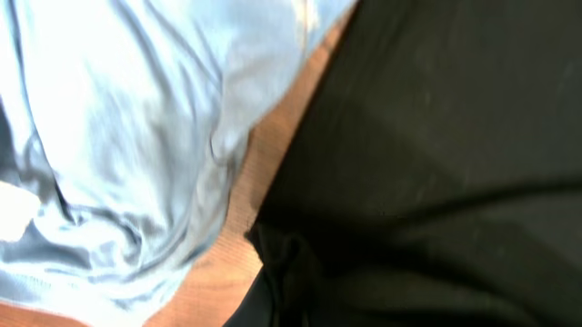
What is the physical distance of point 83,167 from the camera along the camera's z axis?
15.6cm

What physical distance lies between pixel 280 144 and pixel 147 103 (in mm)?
73

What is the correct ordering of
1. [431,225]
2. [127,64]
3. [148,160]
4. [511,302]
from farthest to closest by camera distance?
[511,302], [431,225], [148,160], [127,64]

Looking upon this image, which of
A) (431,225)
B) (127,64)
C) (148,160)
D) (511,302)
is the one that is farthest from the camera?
(511,302)

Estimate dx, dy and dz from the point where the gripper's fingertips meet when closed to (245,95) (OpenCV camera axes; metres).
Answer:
(-0.021, -0.065, 0.041)

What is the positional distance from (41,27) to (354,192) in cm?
17.4

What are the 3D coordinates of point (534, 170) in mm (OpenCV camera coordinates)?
(148, 4, 179)

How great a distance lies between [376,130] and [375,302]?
0.128 m

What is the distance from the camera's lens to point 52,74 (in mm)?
135

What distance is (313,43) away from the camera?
0.146 m

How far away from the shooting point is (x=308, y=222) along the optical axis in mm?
189

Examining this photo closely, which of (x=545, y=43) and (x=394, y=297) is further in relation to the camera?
(x=394, y=297)

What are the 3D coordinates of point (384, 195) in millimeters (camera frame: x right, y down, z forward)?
(57, 20, 184)

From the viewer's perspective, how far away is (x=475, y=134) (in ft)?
0.557

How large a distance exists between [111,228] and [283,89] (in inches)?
5.17

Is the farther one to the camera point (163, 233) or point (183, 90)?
point (163, 233)

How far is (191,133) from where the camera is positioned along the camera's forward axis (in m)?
0.161

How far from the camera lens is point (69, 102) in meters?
0.142

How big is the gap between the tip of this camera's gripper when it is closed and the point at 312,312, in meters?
0.036

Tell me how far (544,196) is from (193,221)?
218 mm

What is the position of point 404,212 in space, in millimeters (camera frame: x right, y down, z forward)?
(72, 31, 189)

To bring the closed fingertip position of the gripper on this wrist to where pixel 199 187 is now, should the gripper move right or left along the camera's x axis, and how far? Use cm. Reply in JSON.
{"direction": "left", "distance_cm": 4.6}

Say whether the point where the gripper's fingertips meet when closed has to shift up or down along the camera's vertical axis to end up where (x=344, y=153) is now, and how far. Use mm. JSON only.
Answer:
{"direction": "up", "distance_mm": 40}

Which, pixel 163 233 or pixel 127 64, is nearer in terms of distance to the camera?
pixel 127 64

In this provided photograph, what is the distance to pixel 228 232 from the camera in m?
0.192

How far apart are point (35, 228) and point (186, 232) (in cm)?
8.4

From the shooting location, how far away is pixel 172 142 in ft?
0.525
